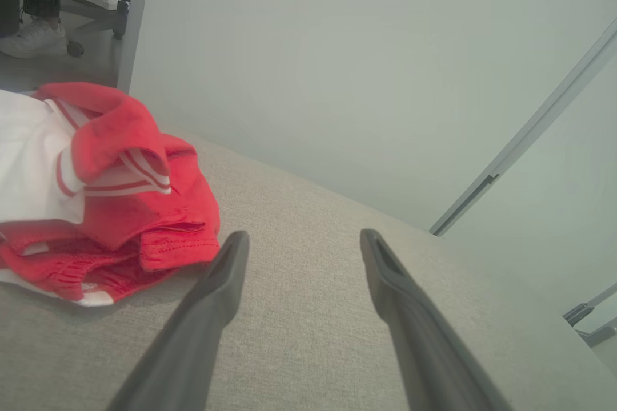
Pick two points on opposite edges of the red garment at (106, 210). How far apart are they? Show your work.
Real size ≈ 11.0 cm
Endpoints: (62, 296), (153, 121)
Size in the image = √((153 − 62)² + (296 − 121)²) = 197 px
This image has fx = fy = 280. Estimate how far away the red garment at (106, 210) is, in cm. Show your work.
Distance from the camera = focal length × real size ÷ size in the image = 280 × 11.0 ÷ 197 = 15.6 cm
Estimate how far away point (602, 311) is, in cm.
104.6
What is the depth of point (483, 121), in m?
0.73
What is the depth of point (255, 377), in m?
0.19
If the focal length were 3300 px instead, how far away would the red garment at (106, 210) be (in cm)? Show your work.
Distance from the camera = focal length × real size ÷ size in the image = 3300 × 11.0 ÷ 197 = 184.3 cm
